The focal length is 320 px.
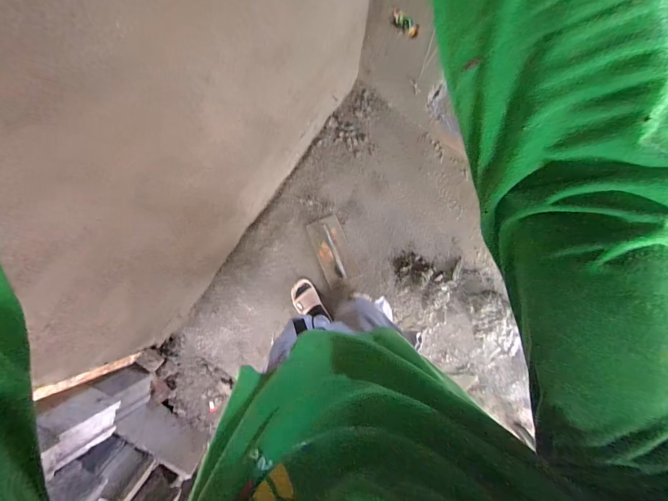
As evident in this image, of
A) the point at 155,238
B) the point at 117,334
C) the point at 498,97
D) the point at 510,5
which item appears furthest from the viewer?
the point at 117,334

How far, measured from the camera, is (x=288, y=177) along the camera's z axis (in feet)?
4.78

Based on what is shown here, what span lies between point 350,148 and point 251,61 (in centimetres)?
80.5

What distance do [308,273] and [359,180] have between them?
485mm

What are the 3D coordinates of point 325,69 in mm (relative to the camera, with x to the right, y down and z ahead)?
(-30, -637, 1132)

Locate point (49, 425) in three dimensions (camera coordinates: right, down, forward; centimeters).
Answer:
(-79.5, 48.9, 89.8)

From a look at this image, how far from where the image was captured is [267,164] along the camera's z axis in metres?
1.20

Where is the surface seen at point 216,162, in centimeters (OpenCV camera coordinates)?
(-31.5, -23.6, 86.3)

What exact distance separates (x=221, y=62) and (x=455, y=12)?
0.62 metres

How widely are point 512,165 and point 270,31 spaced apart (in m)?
0.75

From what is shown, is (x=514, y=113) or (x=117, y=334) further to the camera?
(x=117, y=334)

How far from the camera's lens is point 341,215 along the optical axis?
4.794 feet

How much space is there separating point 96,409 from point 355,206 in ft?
3.90

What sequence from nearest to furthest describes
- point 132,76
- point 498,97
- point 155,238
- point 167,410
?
point 498,97 → point 132,76 → point 155,238 → point 167,410

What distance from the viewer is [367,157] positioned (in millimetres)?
1481

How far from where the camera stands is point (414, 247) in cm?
143.2

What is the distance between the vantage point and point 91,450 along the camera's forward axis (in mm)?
1036

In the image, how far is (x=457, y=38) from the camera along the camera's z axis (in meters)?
0.16

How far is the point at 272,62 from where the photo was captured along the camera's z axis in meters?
0.82

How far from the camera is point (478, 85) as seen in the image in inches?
6.49

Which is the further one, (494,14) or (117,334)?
(117,334)

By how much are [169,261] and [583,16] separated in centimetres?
103.9

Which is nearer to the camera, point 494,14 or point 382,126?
point 494,14
